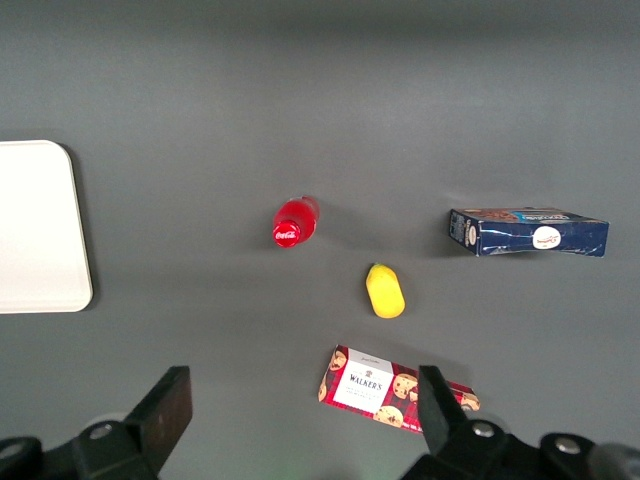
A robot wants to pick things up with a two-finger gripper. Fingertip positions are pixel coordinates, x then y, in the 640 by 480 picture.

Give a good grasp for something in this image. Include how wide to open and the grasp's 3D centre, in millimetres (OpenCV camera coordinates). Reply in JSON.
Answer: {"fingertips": [[529, 253], [534, 211]], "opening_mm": 53, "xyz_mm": [256, -9, 473]}

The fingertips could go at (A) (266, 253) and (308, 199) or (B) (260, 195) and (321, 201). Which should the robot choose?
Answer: A

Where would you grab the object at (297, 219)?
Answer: [[284, 199], [296, 257]]

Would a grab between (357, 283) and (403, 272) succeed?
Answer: Yes

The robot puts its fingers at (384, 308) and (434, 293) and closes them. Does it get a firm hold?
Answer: No

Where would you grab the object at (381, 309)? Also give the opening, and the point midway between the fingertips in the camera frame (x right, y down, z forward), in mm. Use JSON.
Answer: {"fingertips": [[362, 295], [404, 282]], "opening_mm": 66, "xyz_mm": [88, 73, 579]}

